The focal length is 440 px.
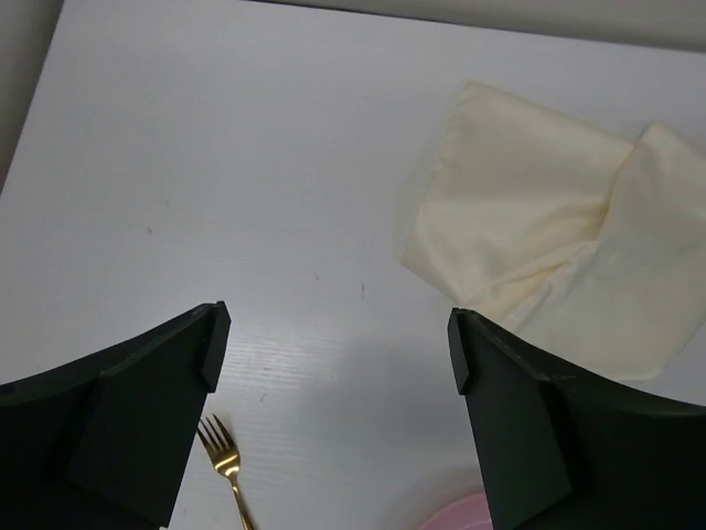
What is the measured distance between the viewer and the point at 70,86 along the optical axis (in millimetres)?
458

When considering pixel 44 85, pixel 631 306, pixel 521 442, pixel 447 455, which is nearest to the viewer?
pixel 521 442

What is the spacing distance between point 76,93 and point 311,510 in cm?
47.9

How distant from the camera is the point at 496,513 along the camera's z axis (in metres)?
0.11

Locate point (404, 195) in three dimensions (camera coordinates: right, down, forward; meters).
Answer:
(0.051, -0.073, 0.431)

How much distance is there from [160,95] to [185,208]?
134mm

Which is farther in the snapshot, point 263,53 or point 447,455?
point 263,53

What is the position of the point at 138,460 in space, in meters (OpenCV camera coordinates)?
(-0.048, 0.043, 0.096)

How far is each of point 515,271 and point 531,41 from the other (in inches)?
10.62

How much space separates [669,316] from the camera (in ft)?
1.33

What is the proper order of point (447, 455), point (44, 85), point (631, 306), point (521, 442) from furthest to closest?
point (44, 85), point (631, 306), point (447, 455), point (521, 442)

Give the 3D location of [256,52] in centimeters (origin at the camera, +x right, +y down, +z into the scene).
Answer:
(-10.6, -23.7, 47.1)

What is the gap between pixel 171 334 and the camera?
0.11m

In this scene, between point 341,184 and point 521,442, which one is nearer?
point 521,442

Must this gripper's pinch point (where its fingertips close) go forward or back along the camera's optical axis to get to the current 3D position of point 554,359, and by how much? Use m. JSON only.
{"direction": "back", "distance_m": 0.052}

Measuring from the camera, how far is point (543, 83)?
18.46 inches

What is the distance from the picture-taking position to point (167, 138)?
0.45 meters

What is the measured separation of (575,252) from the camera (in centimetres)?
39.5

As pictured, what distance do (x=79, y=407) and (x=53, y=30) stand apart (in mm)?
589

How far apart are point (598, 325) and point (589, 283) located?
4.0cm

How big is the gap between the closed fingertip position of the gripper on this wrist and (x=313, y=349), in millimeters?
255

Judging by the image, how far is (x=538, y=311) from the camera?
39.2cm

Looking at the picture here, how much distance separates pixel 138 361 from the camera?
0.10 meters

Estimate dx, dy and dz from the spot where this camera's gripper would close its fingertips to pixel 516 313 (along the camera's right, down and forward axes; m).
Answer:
(0.142, 0.020, 0.210)

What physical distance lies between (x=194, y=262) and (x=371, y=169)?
0.643 ft

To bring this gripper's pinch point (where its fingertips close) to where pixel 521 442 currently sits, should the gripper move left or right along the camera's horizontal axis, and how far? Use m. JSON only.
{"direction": "right", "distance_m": 0.042}
